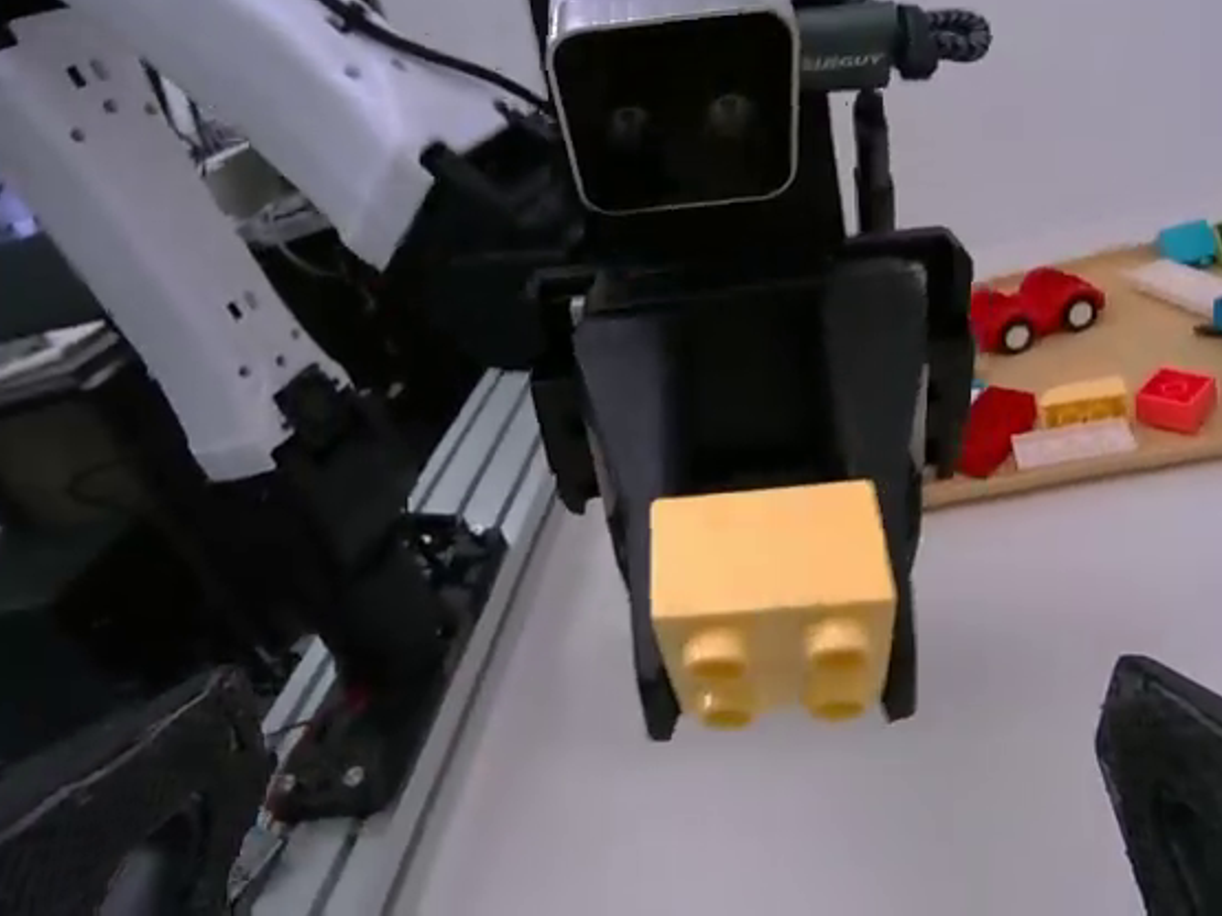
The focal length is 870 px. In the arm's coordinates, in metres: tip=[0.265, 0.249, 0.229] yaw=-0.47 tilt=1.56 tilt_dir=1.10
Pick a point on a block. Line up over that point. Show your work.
Block: at (776, 573)
Where the gripper would land: below the picture
Error right in the picture: about 0.013 m
Error up in the picture: about 0.022 m
Picture right, in the arm's axes = (cos(yaw), sin(yaw)) = (cos(-0.47), sin(-0.47)) = (0.892, -0.453)
Picture up, in the arm's axes = (-sin(yaw), cos(yaw)) = (0.453, 0.892)
Move = error right * picture right + error up * picture up = 0.013 * (0.892, -0.453) + 0.022 * (0.453, 0.892) = (0.022, 0.014) m
Target = tip + move = (0.265, 0.249) + (0.022, 0.014) = (0.287, 0.263) m
Distance to move = sqrt(0.022^2 + 0.014^2) = 0.026 m
Lined up before the move (within 0.02 m)? 0.026 >= 0.02, so no
